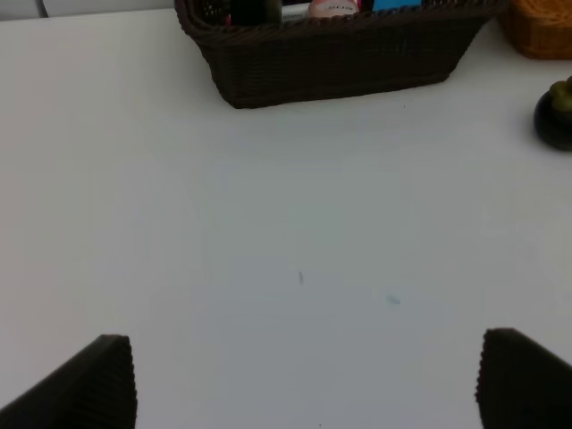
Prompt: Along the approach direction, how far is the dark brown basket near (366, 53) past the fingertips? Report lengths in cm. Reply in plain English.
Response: Depth-wise, along the approach, the dark brown basket near (366, 53) lies in front of the fingers by 39.8 cm.

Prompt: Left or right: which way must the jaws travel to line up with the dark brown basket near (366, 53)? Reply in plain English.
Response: With the gripper as reference, the dark brown basket near (366, 53) sits to the right.

